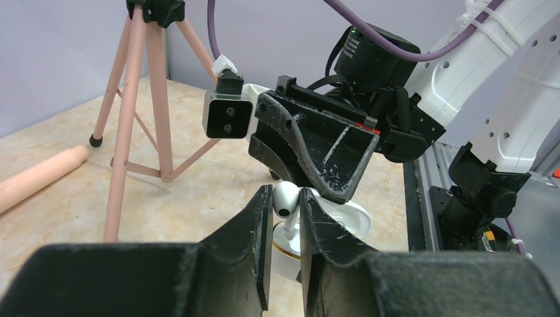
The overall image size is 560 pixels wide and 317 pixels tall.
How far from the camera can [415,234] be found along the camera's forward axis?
1.540 feet

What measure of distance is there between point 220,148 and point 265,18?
355 mm

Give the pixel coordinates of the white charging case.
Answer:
(340,218)

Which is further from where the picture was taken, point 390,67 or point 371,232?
point 371,232

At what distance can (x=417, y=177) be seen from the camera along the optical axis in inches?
23.89

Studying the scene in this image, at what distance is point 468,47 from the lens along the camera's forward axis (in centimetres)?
27.4

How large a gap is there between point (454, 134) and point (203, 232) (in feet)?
2.125

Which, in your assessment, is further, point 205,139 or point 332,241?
point 205,139

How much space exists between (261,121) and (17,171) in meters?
0.438

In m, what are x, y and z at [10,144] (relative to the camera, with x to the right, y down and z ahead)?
(-0.469, -0.024, 0.484)

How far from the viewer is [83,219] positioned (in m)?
0.385

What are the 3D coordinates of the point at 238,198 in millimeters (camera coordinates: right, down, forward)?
(-76, 65, 466)

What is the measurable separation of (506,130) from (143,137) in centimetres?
59.2

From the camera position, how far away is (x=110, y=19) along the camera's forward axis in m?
0.630

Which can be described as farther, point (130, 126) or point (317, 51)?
point (317, 51)

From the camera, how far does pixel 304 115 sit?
22.4cm

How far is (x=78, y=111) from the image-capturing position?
1.942 feet

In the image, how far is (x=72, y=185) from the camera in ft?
1.414
